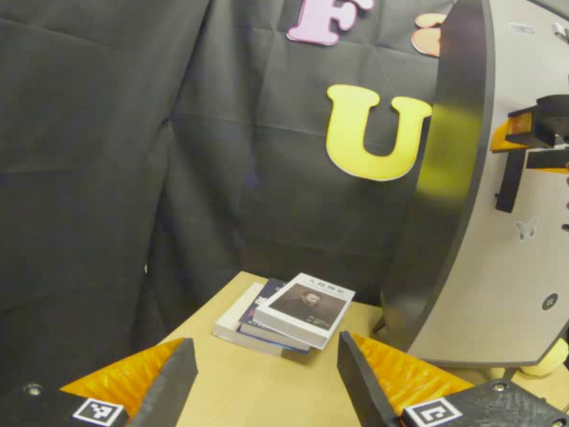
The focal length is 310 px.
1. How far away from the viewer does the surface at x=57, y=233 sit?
Estimated at 615mm.
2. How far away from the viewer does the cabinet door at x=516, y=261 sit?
Estimated at 408mm.
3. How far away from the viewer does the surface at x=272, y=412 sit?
Estimated at 455mm.
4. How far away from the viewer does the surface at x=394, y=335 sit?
Estimated at 554mm.
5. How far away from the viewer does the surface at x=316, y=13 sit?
Estimated at 874mm.
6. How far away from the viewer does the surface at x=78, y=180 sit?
Estimated at 646mm.
